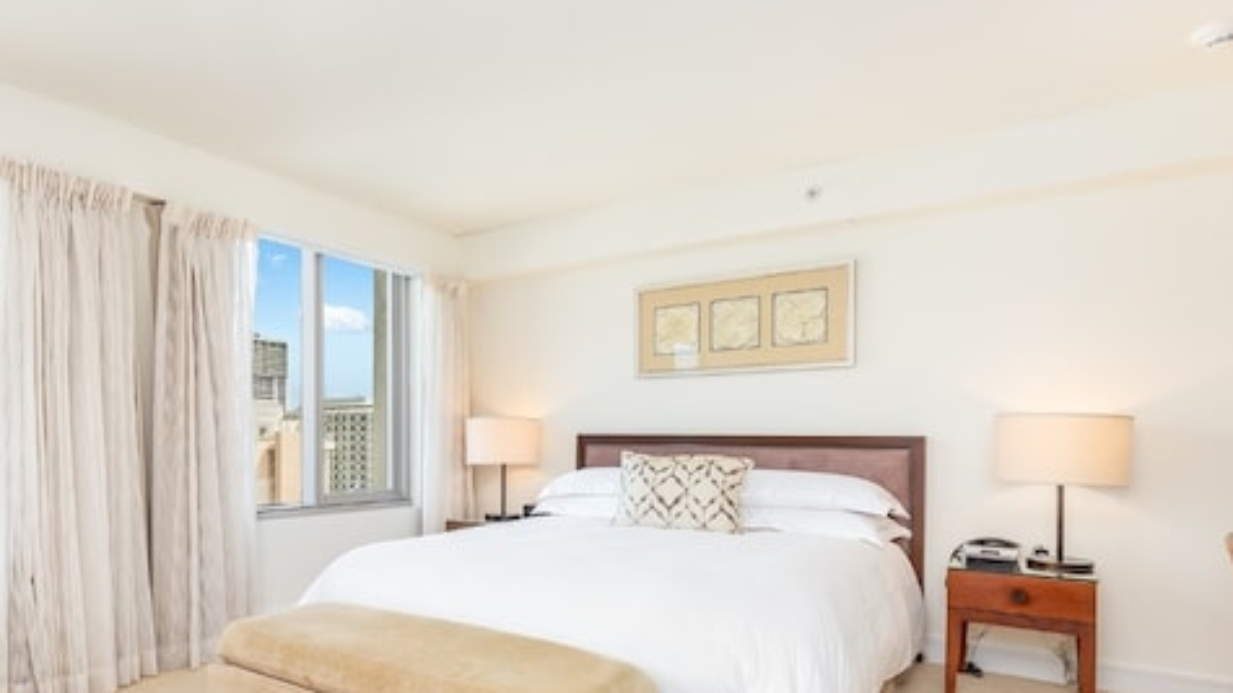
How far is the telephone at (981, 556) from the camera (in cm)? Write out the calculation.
Opposite edges: (951, 552), (1022, 558)
Real span across the line of sight ≈ 31.0 cm
Apparent span = √((1022 - 951)² + (558 - 552)²) = 71 px
Focal length ≈ 770 px
Distance from the camera = focal length · real span / apparent span = 770 · 31.0 / 71 = 336.2 cm
